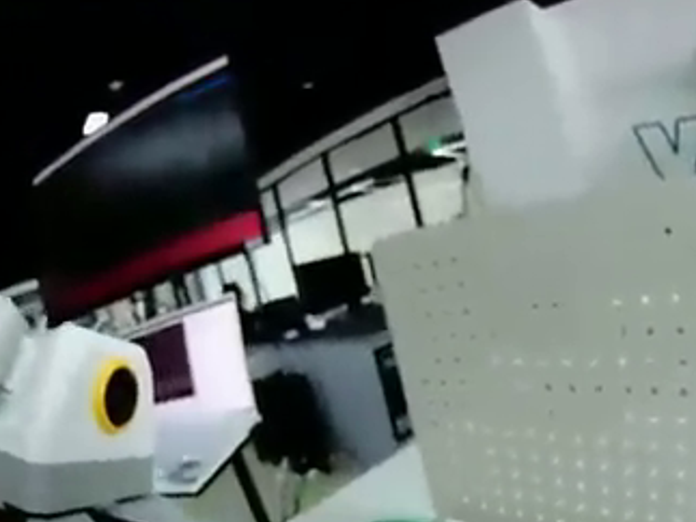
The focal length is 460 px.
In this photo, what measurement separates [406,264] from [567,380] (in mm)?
208

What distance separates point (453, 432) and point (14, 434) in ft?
1.491

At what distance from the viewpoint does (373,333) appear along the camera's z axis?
2.565 meters

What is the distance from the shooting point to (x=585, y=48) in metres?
2.436

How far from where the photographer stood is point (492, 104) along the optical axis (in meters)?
2.754

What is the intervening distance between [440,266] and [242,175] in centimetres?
40.6

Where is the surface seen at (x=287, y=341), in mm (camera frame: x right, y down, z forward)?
(-391, 511, 2896)

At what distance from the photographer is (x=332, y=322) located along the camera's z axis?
10.317ft

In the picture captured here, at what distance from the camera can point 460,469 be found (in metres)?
0.477

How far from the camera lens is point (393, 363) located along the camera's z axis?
2.558m

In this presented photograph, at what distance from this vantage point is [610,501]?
332 millimetres

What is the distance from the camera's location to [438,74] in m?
3.675

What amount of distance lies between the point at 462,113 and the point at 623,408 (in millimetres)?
2888

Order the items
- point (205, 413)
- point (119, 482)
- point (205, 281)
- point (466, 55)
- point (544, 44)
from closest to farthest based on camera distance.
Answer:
point (119, 482) < point (205, 413) < point (544, 44) < point (466, 55) < point (205, 281)

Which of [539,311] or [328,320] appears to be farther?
[328,320]

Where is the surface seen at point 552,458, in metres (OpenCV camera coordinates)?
(0.198, 0.185, 0.380)

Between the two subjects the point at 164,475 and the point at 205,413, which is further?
the point at 205,413

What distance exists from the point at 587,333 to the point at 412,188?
4032 millimetres

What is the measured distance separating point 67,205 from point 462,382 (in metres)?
0.848

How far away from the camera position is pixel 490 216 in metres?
0.402

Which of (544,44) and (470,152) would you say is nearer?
(544,44)

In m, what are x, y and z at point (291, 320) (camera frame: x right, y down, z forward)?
(-0.383, 0.396, 3.090)

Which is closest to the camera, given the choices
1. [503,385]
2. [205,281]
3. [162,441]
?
[503,385]
